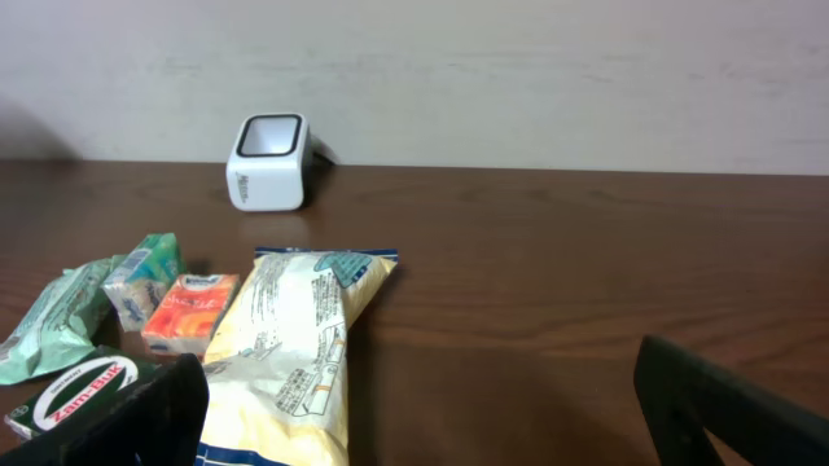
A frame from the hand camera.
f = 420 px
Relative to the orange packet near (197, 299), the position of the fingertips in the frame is lower.
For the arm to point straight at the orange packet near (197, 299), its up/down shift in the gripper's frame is 114 mm down.
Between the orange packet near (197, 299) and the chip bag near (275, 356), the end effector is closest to the chip bag.
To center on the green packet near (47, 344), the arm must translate left.
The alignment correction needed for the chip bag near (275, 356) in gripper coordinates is 86 mm left and 110 mm down.
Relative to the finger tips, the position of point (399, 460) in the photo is lower.
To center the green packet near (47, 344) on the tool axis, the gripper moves 256 mm left and 123 mm down.
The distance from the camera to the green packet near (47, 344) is 292 mm.
